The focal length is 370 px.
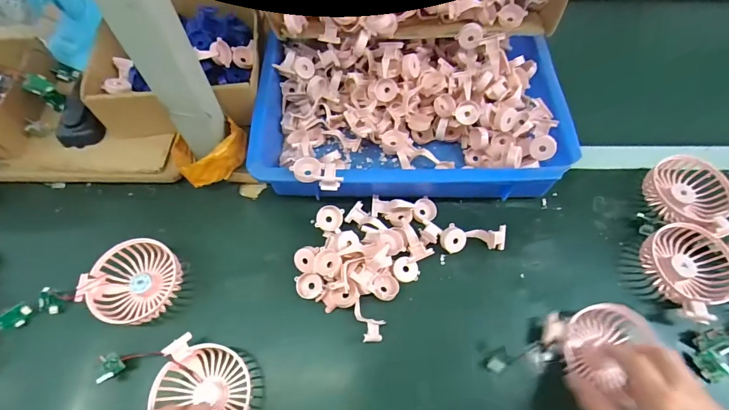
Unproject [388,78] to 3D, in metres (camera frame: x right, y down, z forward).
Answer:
(0.030, -0.156, 0.454)

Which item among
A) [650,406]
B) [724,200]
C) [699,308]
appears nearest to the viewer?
[650,406]

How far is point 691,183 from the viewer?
1.515 feet

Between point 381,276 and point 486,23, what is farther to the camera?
point 486,23

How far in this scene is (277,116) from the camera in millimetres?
471

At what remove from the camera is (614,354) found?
33.1 centimetres

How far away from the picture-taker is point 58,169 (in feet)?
1.47

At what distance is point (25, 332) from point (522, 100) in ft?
2.08

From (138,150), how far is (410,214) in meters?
0.35

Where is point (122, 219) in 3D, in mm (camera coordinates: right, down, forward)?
(-294, 18, 447)

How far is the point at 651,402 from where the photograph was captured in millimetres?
273

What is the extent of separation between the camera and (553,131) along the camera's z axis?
1.414ft

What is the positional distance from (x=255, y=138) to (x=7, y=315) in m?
0.31

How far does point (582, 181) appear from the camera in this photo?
472 mm

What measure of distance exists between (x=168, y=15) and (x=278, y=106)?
0.17 metres

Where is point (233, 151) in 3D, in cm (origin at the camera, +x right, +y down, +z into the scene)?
(-15.4, -6.2, 43.0)

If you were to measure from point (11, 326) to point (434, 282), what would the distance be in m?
0.45

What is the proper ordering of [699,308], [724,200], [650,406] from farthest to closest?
[724,200] > [699,308] > [650,406]

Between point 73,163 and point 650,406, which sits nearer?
point 650,406

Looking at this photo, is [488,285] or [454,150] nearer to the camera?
[488,285]

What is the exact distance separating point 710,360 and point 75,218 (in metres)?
0.72

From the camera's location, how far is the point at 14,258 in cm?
42.7

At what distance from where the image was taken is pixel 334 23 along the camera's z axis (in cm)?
44.3
